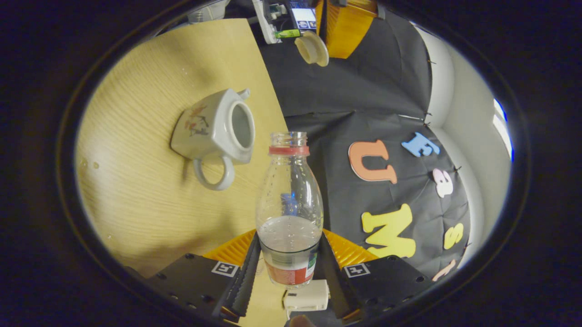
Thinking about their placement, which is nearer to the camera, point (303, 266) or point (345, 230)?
point (303, 266)

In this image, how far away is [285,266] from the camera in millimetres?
109

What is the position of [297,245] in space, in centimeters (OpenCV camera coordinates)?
(0.7, 5.9, 10.4)

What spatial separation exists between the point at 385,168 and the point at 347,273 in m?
0.759

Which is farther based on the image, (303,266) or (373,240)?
(373,240)

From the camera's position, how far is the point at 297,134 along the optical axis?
10.1cm

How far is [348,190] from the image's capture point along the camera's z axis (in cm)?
68.8

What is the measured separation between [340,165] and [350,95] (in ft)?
1.677

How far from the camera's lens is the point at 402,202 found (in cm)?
61.3

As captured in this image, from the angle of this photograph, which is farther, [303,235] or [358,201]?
[358,201]

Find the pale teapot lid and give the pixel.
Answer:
[311,49]

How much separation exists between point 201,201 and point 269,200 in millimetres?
77

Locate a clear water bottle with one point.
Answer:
[289, 204]

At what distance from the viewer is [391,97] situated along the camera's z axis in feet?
2.248

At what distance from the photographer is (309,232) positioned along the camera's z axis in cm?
10.5

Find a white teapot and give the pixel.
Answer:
(213, 131)

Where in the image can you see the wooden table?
[136, 195]

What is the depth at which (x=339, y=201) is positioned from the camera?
68.0 cm

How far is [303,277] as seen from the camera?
11.7cm

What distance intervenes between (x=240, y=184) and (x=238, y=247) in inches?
5.06

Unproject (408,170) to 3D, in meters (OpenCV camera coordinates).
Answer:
(0.642, -0.046, 0.618)
